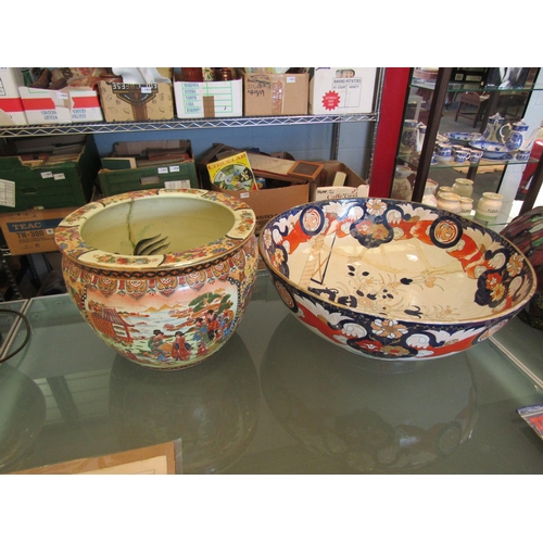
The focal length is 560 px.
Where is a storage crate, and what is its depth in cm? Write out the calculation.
Location: (148, 178)
Edges: (99, 181), (196, 174)
Span in pixels = sqrt((196 - 99)^2 + (181 - 174)^2) = 97 px
Real span ≈ 36.8 cm
Distance = focal length * real span / span in pixels = 560 * 36.8 / 97 = 212.5 cm
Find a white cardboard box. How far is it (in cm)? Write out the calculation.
Location: (61, 105)
Edges: (23, 103), (101, 108)
Span in pixels = sqrt((101 - 23)^2 + (108 - 103)^2) = 78 px
Real span ≈ 27.7 cm
Distance = focal length * real span / span in pixels = 560 * 27.7 / 78 = 198.9 cm
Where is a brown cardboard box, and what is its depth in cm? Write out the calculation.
Location: (270, 200)
Edges: (213, 189), (308, 197)
Span in pixels = sqrt((308 - 213)^2 + (197 - 189)^2) = 95 px
Real span ≈ 37.0 cm
Distance = focal length * real span / span in pixels = 560 * 37.0 / 95 = 218.1 cm
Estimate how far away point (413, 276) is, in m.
1.494
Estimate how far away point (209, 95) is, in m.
2.050
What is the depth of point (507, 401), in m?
1.313
